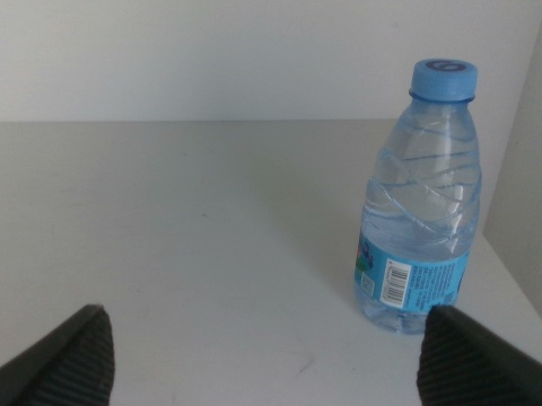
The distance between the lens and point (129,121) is 62.3 centimetres.
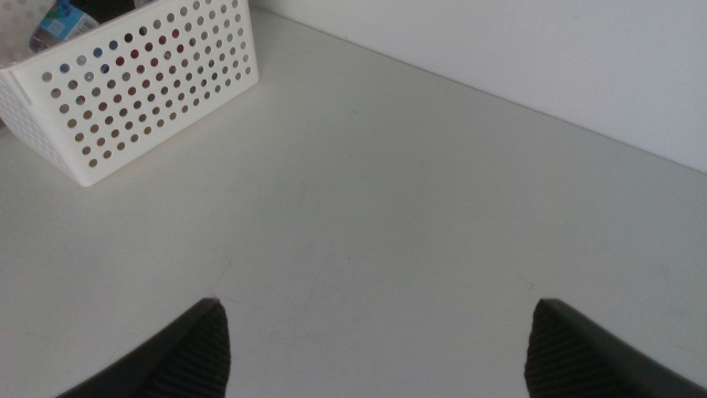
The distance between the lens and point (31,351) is 37.7 centimetres.
